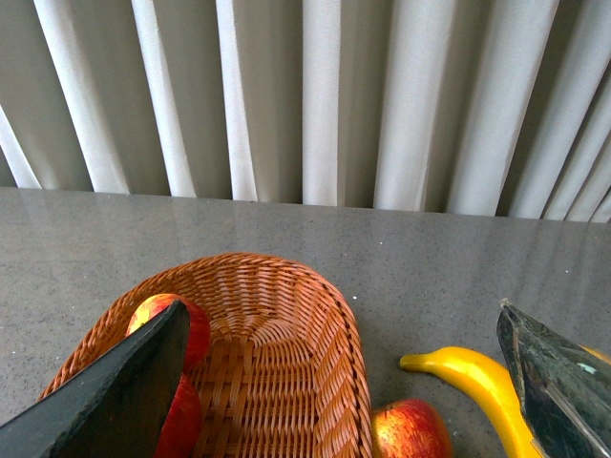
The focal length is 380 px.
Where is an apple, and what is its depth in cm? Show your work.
Location: (410, 431)
Edge pixels: (372, 428), (446, 428)
Size in the image = 446 − 372 = 74 px
Real size ≈ 5.4 cm
Distance = focal length × real size ÷ size in the image = 380 × 5.4 ÷ 74 = 27.7 cm
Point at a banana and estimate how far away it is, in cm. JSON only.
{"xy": [481, 390], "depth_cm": 33.7}
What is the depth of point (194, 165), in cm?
68.0
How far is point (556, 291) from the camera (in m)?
0.492
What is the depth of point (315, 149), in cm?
63.4
